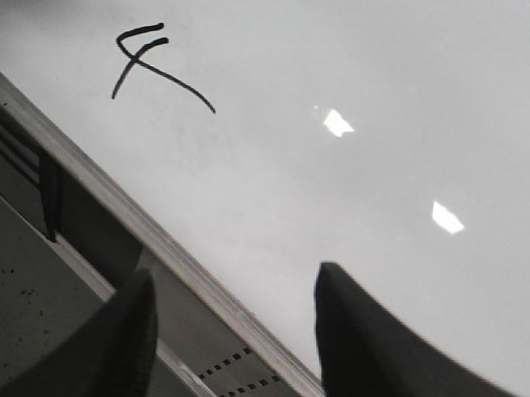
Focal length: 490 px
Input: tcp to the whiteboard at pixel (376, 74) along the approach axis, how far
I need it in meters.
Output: 0.199 m.
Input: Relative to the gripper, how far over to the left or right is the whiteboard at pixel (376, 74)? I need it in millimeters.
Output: From here, 86 mm right.
